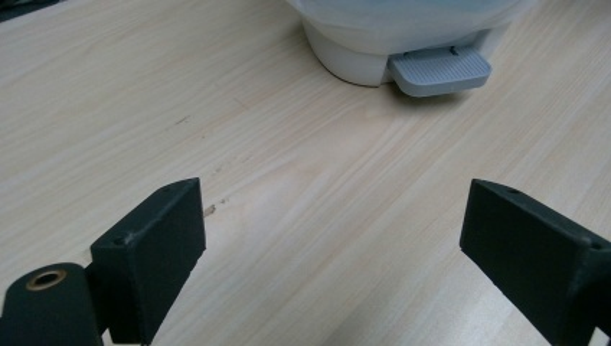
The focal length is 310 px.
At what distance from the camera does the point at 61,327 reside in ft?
0.160

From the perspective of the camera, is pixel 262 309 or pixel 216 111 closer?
pixel 262 309

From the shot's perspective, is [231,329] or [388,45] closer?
[231,329]

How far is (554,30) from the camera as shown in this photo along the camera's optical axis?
29.9 cm

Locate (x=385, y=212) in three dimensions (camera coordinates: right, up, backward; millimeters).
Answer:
(50, -25, -190)

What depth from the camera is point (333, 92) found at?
252 millimetres

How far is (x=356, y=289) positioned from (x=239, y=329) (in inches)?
2.46

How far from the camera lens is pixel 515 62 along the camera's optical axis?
10.70 inches

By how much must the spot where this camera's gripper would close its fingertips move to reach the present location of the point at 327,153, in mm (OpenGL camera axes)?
(6, 20, -104)

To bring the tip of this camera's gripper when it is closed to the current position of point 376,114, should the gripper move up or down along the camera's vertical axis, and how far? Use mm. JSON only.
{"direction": "up", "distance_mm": 51}

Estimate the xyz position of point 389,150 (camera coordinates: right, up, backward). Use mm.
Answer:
(60, 15, -217)

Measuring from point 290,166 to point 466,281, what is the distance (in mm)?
123

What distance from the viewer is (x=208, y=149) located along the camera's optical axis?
220 millimetres

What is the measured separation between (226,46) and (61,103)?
14.5 cm

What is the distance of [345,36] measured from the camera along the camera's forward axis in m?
0.215

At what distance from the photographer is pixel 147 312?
67 mm

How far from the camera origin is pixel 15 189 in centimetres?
20.4

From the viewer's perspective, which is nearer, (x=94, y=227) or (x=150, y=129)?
(x=94, y=227)

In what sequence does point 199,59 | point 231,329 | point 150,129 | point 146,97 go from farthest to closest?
1. point 199,59
2. point 146,97
3. point 150,129
4. point 231,329

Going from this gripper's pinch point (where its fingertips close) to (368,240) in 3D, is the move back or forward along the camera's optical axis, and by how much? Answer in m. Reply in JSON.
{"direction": "forward", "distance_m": 0.067}

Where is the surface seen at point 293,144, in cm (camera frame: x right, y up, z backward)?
(-0.8, 1.9, -22.1)

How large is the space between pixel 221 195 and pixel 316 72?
13.7 centimetres

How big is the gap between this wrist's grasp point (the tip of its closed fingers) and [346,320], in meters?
0.081

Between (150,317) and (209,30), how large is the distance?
30.1 cm

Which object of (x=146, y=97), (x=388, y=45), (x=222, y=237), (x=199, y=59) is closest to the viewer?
(x=222, y=237)

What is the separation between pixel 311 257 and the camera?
174mm

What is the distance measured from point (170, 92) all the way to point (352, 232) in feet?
0.608
